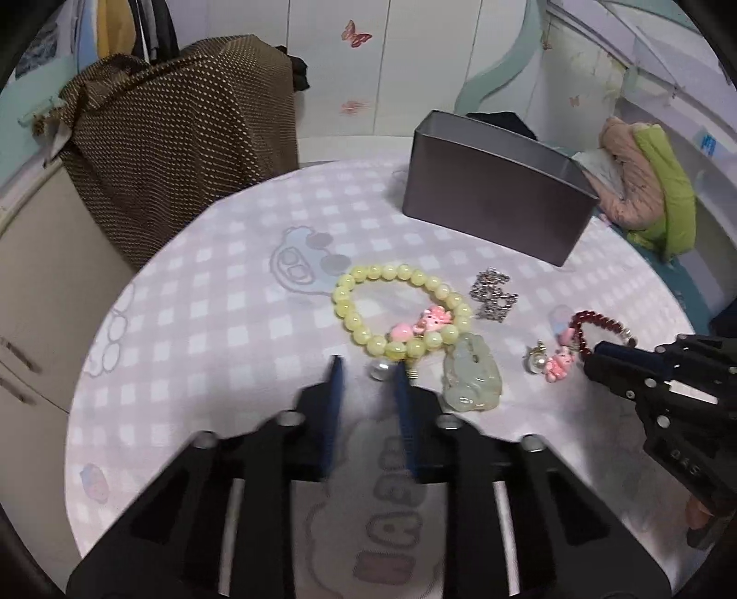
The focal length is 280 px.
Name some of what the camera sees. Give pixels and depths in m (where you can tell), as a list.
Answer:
- brown dotted cover [184,138]: 0.383 m
- pale jade pendant [472,373]: 0.126 m
- yellow-green bead bracelet [396,314]
- pearl earring [381,369]: 0.132 m

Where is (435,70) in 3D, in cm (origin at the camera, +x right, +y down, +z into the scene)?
(29.5, -99.7, 92.5)

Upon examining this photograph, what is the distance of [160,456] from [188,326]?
7.5 cm

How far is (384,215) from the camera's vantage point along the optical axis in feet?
0.689

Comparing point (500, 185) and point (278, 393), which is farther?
point (500, 185)

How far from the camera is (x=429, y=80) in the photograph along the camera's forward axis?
969mm

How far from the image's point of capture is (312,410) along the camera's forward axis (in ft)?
0.275

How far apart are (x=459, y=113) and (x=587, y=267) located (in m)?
1.240

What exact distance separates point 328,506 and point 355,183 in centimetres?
23.7

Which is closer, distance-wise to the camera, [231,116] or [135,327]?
[135,327]

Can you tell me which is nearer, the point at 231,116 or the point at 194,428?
the point at 194,428

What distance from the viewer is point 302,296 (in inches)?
6.17

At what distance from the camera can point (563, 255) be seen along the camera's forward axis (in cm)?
18.3

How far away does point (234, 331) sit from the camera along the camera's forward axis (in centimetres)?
13.8

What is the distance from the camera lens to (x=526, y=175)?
15.3 centimetres

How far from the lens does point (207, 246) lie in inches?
6.99

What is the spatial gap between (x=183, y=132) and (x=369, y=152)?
0.778 m

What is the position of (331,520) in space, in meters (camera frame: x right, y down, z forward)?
(-0.015, 0.089, 0.086)
